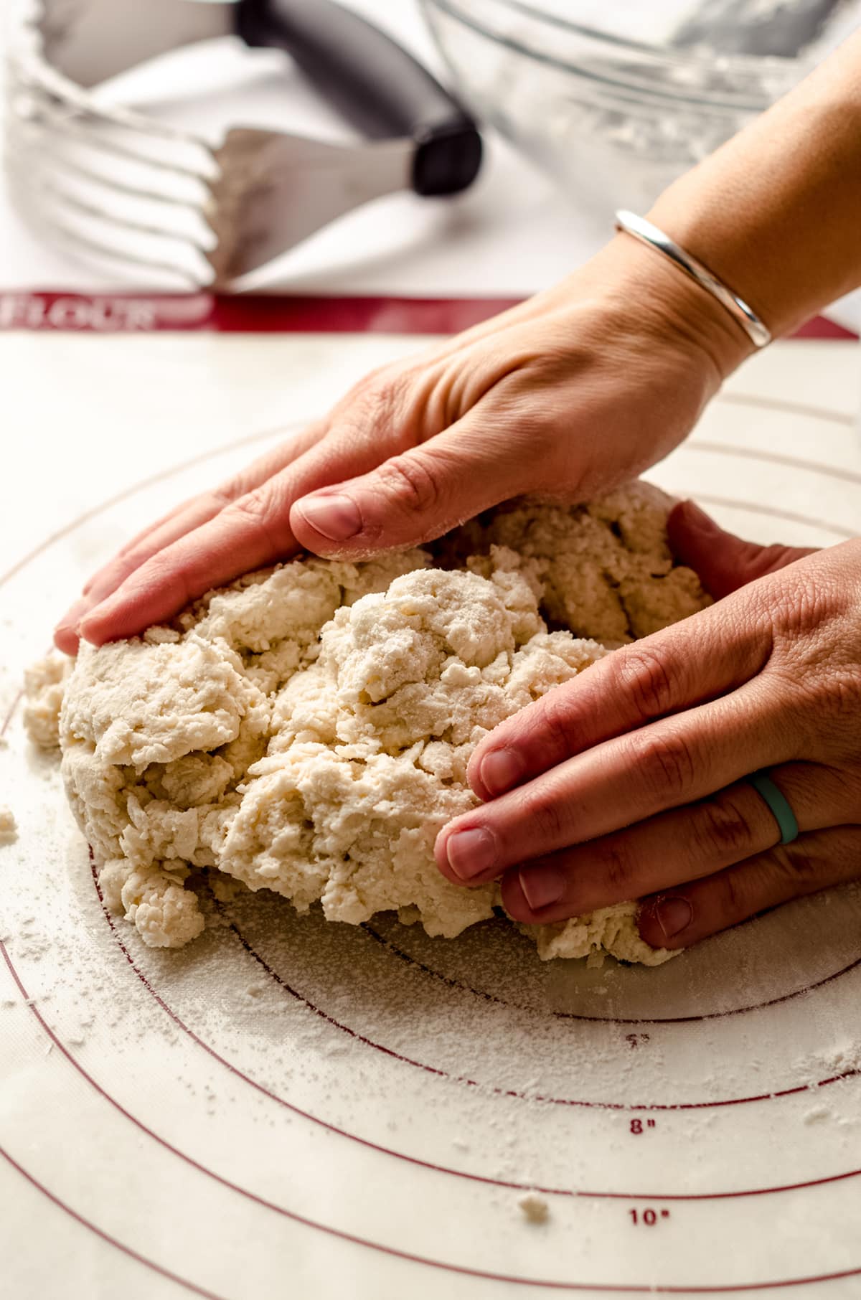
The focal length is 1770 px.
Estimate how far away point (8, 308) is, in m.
0.68
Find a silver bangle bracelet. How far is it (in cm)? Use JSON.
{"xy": [696, 273], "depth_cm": 51.6}
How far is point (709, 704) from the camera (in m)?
0.45
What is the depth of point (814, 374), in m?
0.66
